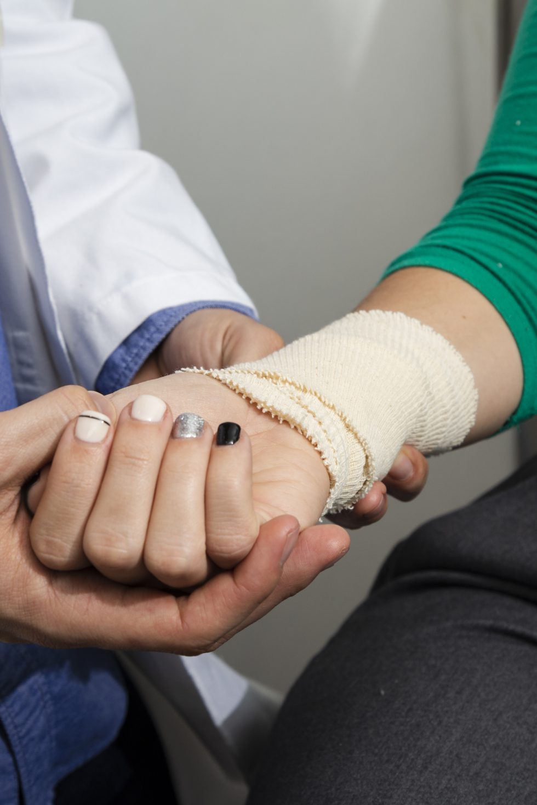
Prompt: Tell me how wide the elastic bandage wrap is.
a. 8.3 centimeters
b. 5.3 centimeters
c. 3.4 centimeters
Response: a.

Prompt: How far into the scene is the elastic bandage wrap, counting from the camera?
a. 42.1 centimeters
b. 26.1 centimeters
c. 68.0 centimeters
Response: a.

